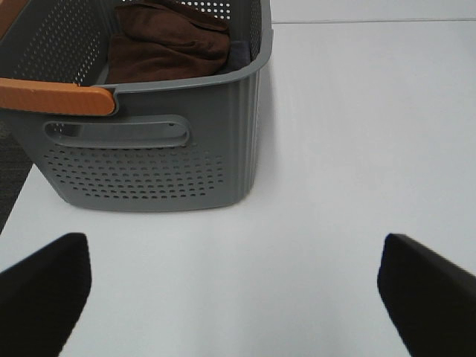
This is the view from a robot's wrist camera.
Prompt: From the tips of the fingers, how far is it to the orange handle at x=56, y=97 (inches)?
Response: 8.0 in

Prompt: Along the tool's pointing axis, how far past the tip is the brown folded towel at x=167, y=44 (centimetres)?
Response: 43.5 cm

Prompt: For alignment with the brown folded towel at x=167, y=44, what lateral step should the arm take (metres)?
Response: left: 0.089 m

